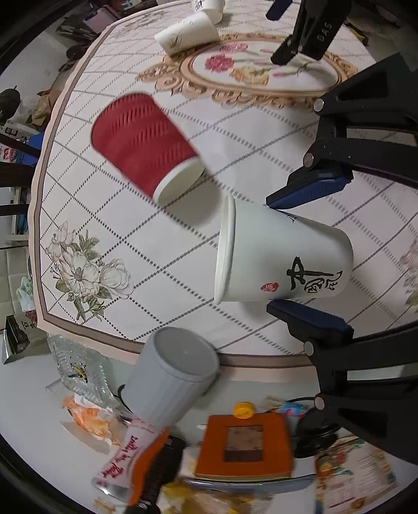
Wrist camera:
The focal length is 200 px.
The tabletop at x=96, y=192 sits 22.7 cm from the camera.
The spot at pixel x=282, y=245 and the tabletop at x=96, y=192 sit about 25.2 cm from each other.
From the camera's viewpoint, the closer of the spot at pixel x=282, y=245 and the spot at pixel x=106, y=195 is the spot at pixel x=282, y=245.
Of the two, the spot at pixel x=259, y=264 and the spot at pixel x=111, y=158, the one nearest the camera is the spot at pixel x=259, y=264.
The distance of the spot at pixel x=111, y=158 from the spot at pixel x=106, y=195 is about 8.4 cm.
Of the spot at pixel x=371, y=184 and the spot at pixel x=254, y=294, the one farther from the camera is the spot at pixel x=371, y=184.
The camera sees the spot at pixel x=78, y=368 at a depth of 25.2 cm.
